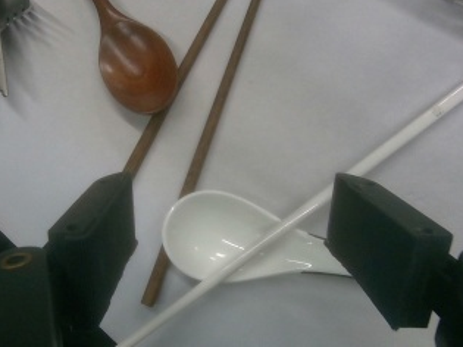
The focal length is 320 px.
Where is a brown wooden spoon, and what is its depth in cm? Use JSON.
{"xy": [137, 59], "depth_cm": 17.0}
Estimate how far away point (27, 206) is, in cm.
17.9
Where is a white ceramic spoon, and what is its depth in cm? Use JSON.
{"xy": [215, 222], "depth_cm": 15.5}
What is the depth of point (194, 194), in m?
0.15
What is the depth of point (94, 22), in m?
0.20
